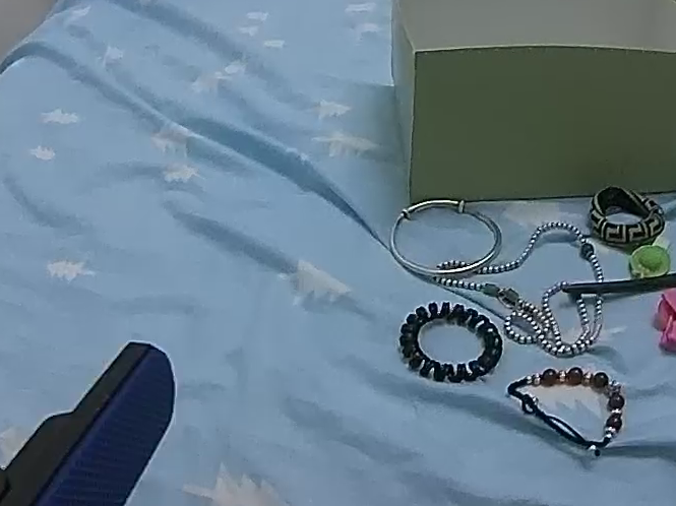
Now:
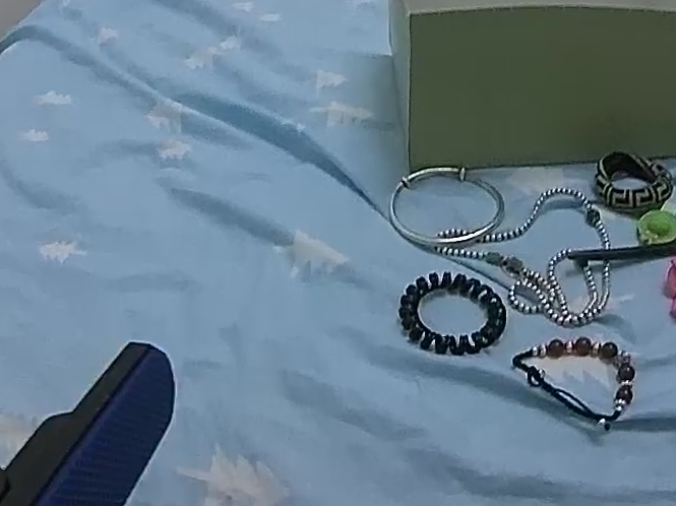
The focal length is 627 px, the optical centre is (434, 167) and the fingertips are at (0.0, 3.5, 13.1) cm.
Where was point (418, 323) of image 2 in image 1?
[417, 351]
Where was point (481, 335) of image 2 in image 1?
[478, 364]
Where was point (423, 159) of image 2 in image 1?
[423, 190]
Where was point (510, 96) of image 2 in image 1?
[510, 132]
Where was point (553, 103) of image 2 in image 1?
[551, 139]
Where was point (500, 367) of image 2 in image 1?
[496, 394]
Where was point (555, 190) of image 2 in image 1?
[551, 224]
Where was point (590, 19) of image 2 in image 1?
[589, 61]
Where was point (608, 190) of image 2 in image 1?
[602, 225]
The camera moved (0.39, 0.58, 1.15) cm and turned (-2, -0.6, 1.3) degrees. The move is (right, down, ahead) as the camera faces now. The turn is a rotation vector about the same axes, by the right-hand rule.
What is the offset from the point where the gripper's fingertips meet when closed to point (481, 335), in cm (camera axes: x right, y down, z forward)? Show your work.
In image 1: (478, 364)
Lens distortion: small
Corrected for the turn = (478, 364) rotated by (2, 0.6, -1.3) degrees = (488, 339)
Disparity in x = 488 − 481 = 7 px, too small to triangulate
Estimated depth ≈ 28.1 cm
Right of the camera ≈ 2.1 cm
Down from the camera ≈ 7.8 cm
Offset = (right, down, depth) − fingertips = (2.1, 7.8, 28.1) − (0.0, 3.5, 13.1) = (2.1, 4.3, 15.0) cm
Between the fingers? no
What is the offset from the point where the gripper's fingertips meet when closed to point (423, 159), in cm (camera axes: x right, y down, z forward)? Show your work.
In image 1: (423, 190)
Lens distortion: small
Corrected for the turn = (423, 190) rotated by (2, 0.6, -1.3) degrees = (430, 168)
Disparity in y = 168 − 159 = 9 px, too small to triangulate
Estimated depth ≈ 38.2 cm
Right of the camera = (x − centre x) × depth ÷ focal length = (423 − 434) × 38.2 ÷ 627 = -0.7 cm
Down from the camera = (y − centre y) × depth ÷ focal length = (159 − 167) × 38.2 ÷ 627 = -0.5 cm
Offset = (right, down, depth) − fingertips = (-0.7, -0.5, 38.2) − (0.0, 3.5, 13.1) = (-0.7, -4.0, 25.1) cm
Between the fingers? no
